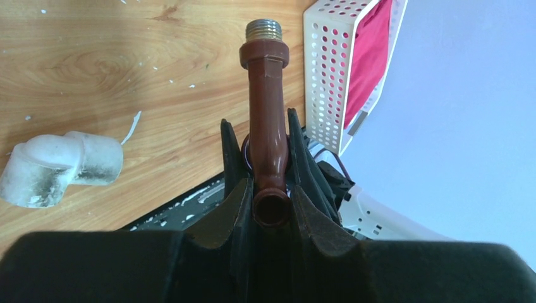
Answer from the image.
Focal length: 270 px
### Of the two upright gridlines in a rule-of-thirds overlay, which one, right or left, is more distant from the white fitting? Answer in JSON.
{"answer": "right"}

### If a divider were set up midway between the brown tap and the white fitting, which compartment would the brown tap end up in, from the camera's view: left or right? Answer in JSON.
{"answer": "right"}

